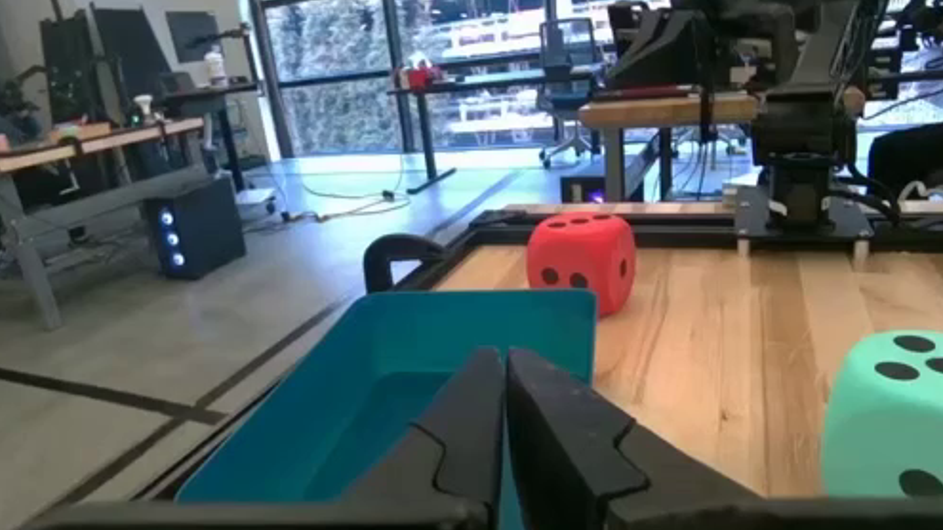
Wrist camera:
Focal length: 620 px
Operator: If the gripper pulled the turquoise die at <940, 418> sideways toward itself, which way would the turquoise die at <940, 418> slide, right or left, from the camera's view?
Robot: left
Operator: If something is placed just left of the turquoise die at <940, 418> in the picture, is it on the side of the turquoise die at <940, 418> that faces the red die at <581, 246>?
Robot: yes
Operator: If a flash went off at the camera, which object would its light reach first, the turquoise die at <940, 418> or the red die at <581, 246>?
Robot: the turquoise die
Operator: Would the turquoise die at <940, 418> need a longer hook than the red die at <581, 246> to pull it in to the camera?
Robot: no
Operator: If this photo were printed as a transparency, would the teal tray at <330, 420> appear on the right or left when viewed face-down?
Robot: right
